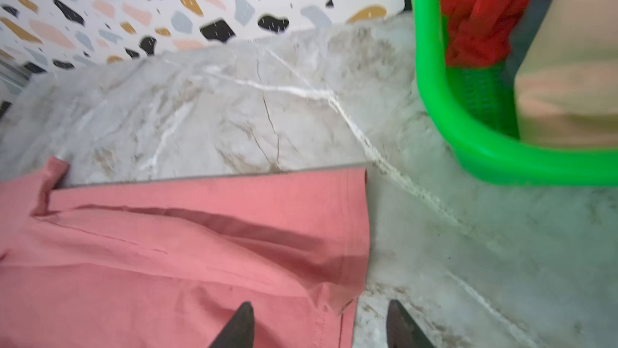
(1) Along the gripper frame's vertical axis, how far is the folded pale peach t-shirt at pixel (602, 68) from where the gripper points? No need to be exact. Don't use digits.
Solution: up by seven centimetres
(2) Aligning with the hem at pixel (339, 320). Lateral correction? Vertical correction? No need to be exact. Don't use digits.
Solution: right by two centimetres; down by nine centimetres
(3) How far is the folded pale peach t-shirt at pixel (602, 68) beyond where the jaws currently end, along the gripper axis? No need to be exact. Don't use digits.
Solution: eight centimetres
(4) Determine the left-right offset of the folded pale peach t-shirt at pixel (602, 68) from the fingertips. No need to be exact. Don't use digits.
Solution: right by sixteen centimetres
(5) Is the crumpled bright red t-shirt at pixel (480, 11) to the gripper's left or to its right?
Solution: right
